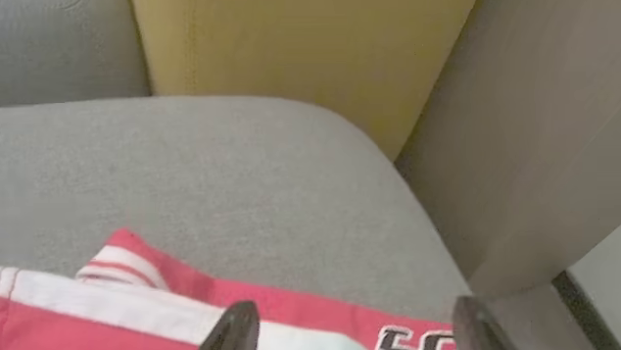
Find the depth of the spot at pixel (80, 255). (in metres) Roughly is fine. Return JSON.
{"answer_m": 0.25}
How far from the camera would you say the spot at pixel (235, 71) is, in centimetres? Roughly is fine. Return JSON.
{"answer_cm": 48}
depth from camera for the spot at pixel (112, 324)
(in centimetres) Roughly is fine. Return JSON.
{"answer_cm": 17}
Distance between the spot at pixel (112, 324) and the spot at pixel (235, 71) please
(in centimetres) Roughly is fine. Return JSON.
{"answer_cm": 34}
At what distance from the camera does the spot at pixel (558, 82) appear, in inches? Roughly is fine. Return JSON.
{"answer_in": 18}
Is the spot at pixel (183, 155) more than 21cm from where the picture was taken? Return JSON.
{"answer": true}
